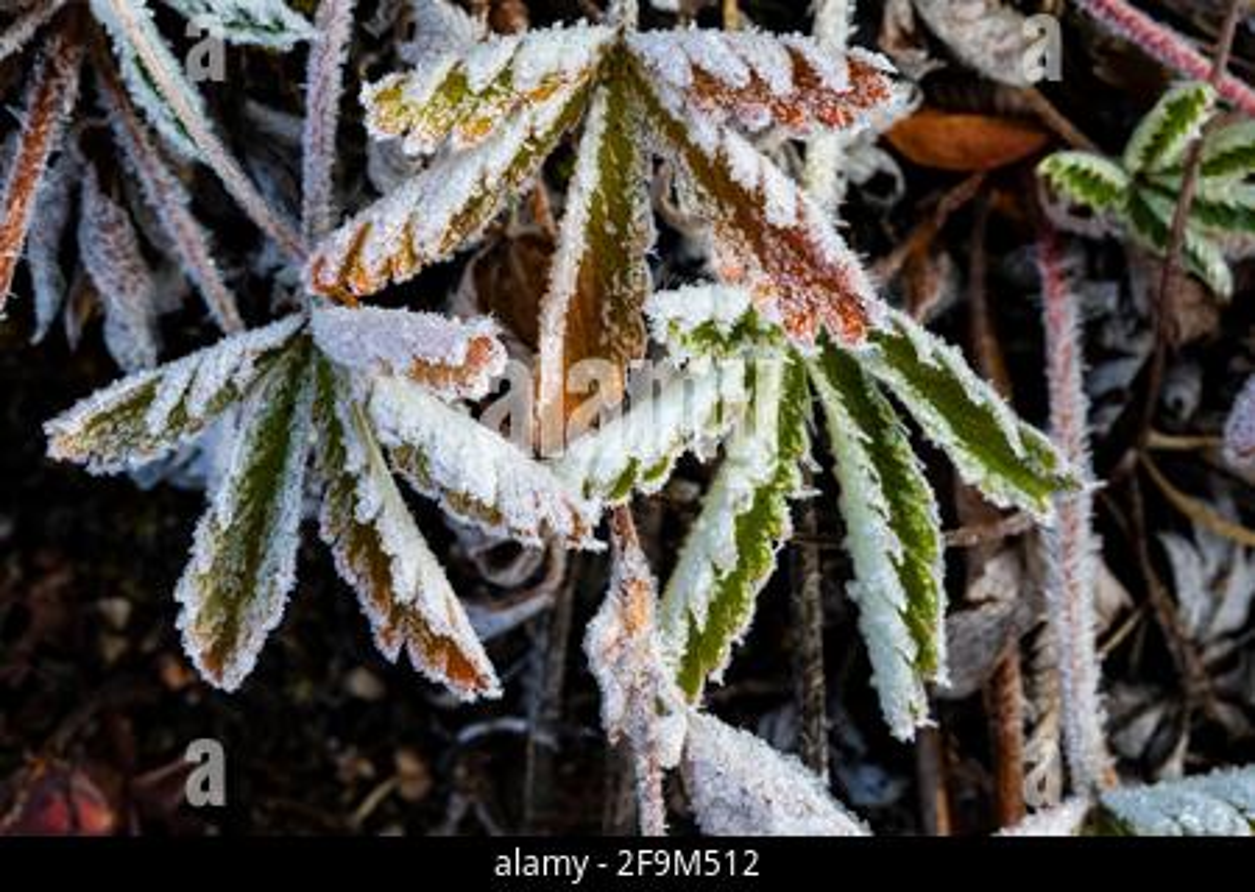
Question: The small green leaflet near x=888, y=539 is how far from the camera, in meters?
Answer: 0.179 m

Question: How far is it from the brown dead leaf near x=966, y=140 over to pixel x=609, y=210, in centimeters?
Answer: 5.0 cm

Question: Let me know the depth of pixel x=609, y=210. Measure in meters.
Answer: 0.166 m

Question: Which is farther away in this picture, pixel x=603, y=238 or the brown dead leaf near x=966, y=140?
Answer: the brown dead leaf near x=966, y=140

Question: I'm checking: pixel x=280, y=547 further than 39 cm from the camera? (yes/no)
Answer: no

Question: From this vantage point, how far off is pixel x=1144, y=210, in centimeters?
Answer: 19.7 cm

